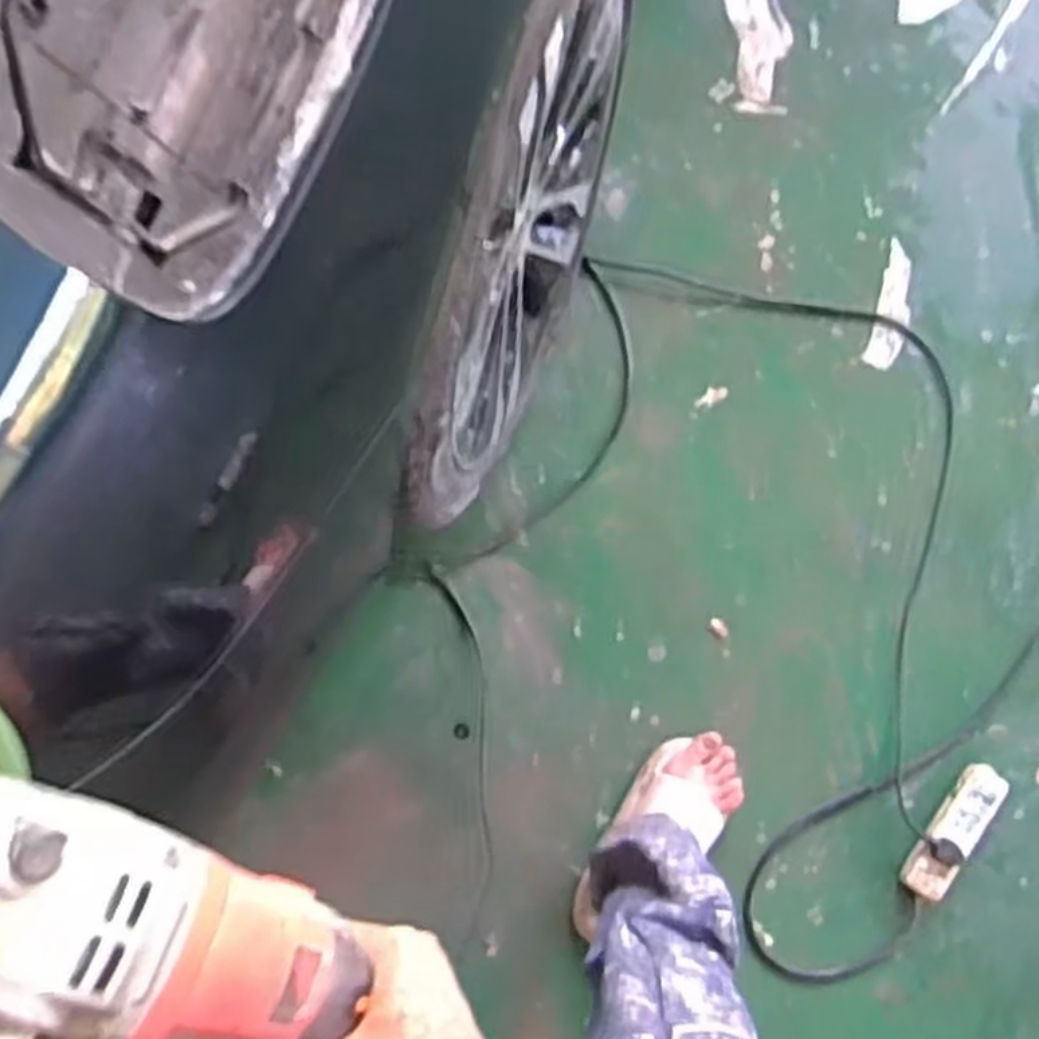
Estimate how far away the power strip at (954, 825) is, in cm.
131.3
